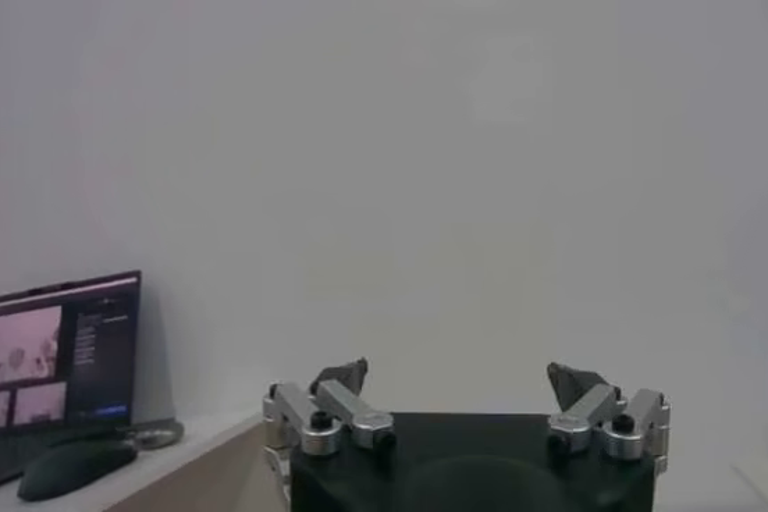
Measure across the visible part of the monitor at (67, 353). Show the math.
Physical span: about 23.5 cm
Opposite edges: (67, 283), (67, 425)
Span in pixels = 425 - 283 = 142 px
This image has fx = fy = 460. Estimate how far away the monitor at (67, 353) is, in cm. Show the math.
Distance = focal length * physical span / span in pixels = 460 * 23.5 / 142 = 76.1 cm
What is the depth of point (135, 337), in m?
0.741
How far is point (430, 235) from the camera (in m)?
0.669
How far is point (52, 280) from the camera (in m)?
0.809
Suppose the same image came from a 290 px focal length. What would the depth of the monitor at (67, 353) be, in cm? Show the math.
Distance = focal length * physical span / span in pixels = 290 * 23.5 / 142 = 48.0 cm
